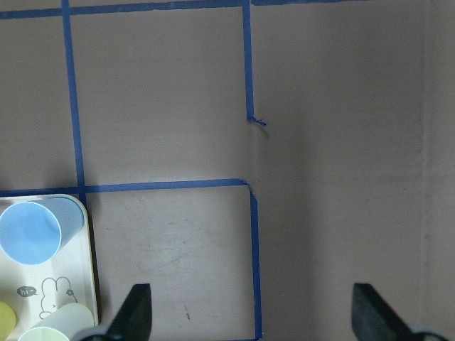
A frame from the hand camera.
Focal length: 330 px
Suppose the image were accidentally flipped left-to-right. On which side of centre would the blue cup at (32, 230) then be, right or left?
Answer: Right.
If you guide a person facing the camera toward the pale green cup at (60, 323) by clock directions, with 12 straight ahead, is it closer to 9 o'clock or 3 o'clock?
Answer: 3 o'clock.
